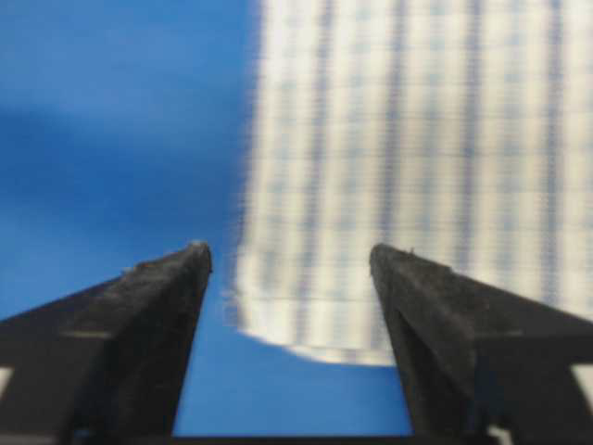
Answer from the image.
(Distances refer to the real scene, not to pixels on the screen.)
- how far between the point at (x=33, y=206) and the point at (x=422, y=60)
Answer in a sentence.
- The 3D distance between the point at (x=33, y=206) and the point at (x=422, y=60) comes to 16.4 cm.
- If you measured from the camera, would the point at (x=460, y=153) or the point at (x=588, y=344) be closer? Answer in a sentence.
- Of the two, the point at (x=460, y=153) and the point at (x=588, y=344), the one nearest the camera is the point at (x=588, y=344).
- Along the viewing direction, how far away is the point at (x=297, y=99)? Answer in a sentence.
- The picture puts the point at (x=297, y=99) at a depth of 22.8 cm.
- Estimate the camera's range to the point at (x=422, y=60). Answer in a sentence.
- The distance from the camera to the point at (x=422, y=60) is 21.6 cm.
- How far back from the lens is the point at (x=33, y=206)? Answer in a sentence.
- The picture puts the point at (x=33, y=206) at a depth of 24.7 cm.
- For this image, determine the depth of the point at (x=290, y=324). Answer in a sentence.
- The z-distance from the camera to the point at (x=290, y=324) is 22.1 cm.
- What's the distance from my viewpoint to the point at (x=310, y=361)? Answer in a sentence.
- The distance between the lens and the point at (x=310, y=361) is 21.8 cm.
